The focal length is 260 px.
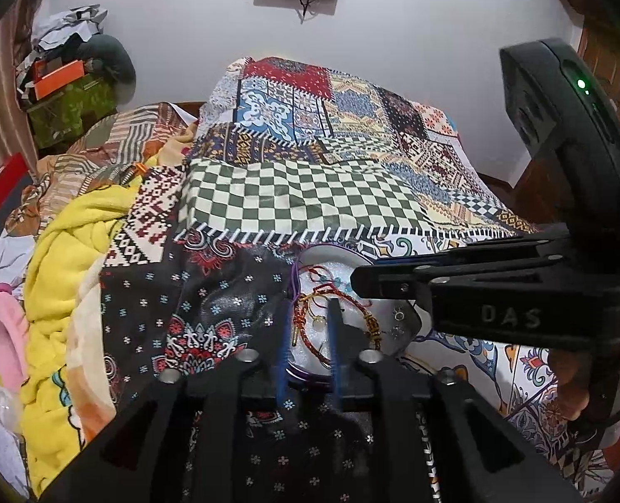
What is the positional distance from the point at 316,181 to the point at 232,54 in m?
1.288

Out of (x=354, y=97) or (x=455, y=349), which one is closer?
(x=455, y=349)

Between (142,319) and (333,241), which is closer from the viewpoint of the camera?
(142,319)

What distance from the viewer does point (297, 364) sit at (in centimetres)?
14.1

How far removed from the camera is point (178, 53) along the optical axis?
0.937 meters

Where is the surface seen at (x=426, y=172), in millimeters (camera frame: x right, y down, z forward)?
(265, -179, 520)

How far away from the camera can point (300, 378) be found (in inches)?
5.53

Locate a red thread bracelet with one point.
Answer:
[301, 316]

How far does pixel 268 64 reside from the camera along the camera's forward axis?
0.542 meters

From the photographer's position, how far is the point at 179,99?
3.814 ft

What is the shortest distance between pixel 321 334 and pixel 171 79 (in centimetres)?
157.4

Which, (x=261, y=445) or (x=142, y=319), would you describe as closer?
(x=261, y=445)

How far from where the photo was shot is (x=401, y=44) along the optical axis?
3.275ft

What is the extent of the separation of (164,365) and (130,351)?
0.124 ft

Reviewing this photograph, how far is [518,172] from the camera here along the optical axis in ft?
5.386

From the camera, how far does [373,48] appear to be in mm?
1031

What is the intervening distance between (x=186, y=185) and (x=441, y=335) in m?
0.279

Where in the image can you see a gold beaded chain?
(372, 328)

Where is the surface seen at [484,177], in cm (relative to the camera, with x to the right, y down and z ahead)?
(150.2, -62.3, 176.0)
